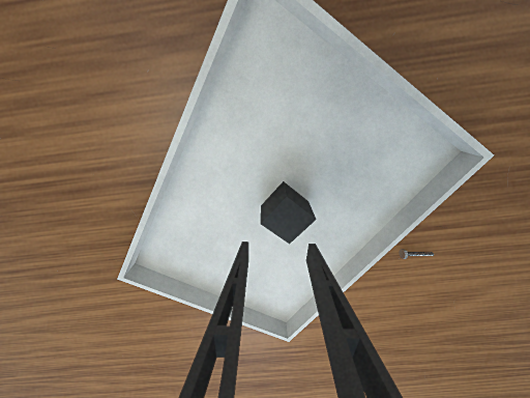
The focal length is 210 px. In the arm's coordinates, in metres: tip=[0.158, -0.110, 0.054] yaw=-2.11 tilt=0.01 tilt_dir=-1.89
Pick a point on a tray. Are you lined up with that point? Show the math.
Tray: pixel (305, 137)
Going straight down, the gripper lands at: (275, 221)
Offset right in the picture ≈ 0.023 m
Offset up in the picture ≈ 0.058 m
Picture right, in the arm's axes = (cos(yaw), sin(yaw)) = (cos(-2.11), sin(-2.11)) = (-0.513, -0.858)
Picture up, in the arm's axes = (-sin(yaw), cos(yaw)) = (0.858, -0.513)
Move = offset right × picture right + offset up × picture up = 0.023 × (-0.513, -0.858) + 0.058 × (0.858, -0.513) = (0.038, -0.049) m
Goal = tip + move = (0.158, -0.110) + (0.038, -0.049) = (0.196, -0.159) m
Distance to move = √(0.038² + (-0.049)²) = 0.062 m
Lined up (within 0.02 m)? 0.062 ≥ 0.02, so no
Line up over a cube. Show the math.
Cube: pixel (286, 212)
Going straight down, the gripper lands at: (275, 221)
Offset right in the picture ≈ 0.008 m
Offset up in the picture ≈ 0.007 m
Picture right, in the arm's axes = (cos(yaw), sin(yaw)) = (cos(-2.11), sin(-2.11)) = (-0.513, -0.858)
Picture up, in the arm's axes = (-sin(yaw), cos(yaw)) = (0.858, -0.513)
Move = offset right × picture right + offset up × picture up = 0.008 × (-0.513, -0.858) + 0.007 × (0.858, -0.513) = (0.002, -0.010) m
Goal = tip + move = (0.158, -0.110) + (0.002, -0.010) = (0.160, -0.120) m
Distance to move = √(0.002² + (-0.010)²) = 0.010 m
Already lined up (within 0.02 m)? 0.010 < 0.02, so yes
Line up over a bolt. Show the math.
Bolt: pixel (405, 253)
Going straight down, the gripper lands at: (275, 221)
Offset right in the picture ≈ 0.132 m
Offset up in the picture ≈ -0.049 m
Picture right, in the arm's axes = (cos(yaw), sin(yaw)) = (cos(-2.11), sin(-2.11)) = (-0.513, -0.858)
Picture up, in the arm's axes = (-sin(yaw), cos(yaw)) = (0.858, -0.513)
Move = offset right × picture right + offset up × picture up = 0.132 × (-0.513, -0.858) + (-0.049) × (0.858, -0.513) = (-0.110, -0.088) m
Goal = tip + move = (0.158, -0.110) + (-0.110, -0.088) = (0.048, -0.198) m
Distance to move = √((-0.110)² + (-0.088)²) = 0.141 m
Already lined up (within 0.02 m)? 0.141 ≥ 0.02, so no
